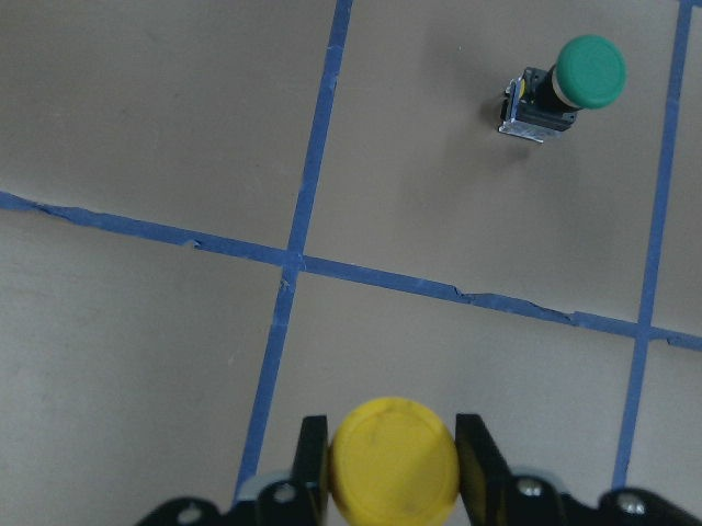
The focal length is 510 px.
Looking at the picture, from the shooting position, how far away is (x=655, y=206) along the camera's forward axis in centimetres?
34.0

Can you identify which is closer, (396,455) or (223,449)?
(396,455)

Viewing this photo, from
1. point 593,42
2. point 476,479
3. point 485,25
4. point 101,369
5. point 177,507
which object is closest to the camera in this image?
point 177,507

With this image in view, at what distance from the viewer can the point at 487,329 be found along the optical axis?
322mm

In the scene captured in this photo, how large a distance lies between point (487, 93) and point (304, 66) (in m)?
0.12

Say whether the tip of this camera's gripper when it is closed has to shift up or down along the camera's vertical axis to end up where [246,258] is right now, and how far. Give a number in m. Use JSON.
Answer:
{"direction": "up", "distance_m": 0.061}

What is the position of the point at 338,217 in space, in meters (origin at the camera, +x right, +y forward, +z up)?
(-0.009, 0.312, 0.028)

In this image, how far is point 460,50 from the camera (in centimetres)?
32.5

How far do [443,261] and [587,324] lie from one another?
10.5 centimetres

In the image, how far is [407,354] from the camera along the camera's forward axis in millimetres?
315

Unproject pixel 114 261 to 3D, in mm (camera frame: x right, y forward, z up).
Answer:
(-137, 294, 1)

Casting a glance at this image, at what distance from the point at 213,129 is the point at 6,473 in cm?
22.7

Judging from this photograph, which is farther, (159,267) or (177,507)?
(159,267)

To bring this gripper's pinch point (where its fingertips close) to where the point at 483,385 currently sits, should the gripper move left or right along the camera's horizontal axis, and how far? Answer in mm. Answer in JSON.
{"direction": "right", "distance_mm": 70}

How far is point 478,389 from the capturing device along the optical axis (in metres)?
0.32

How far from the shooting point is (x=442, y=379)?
0.32 meters

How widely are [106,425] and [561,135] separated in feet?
1.04

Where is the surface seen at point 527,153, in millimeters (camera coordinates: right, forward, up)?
(112, 329, 70)

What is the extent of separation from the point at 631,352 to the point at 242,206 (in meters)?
0.27

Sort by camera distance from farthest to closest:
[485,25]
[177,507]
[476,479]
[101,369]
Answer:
[485,25] > [101,369] > [476,479] > [177,507]

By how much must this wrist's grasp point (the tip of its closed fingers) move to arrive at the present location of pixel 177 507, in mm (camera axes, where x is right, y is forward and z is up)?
(-48, -56, 8)

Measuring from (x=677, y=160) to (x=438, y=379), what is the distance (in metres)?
0.22

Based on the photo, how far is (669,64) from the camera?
1.130 feet

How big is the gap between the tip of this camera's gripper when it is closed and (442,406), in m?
0.17

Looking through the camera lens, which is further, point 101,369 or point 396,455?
point 101,369

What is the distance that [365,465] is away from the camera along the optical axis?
147mm

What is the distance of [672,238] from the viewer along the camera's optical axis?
0.34 meters
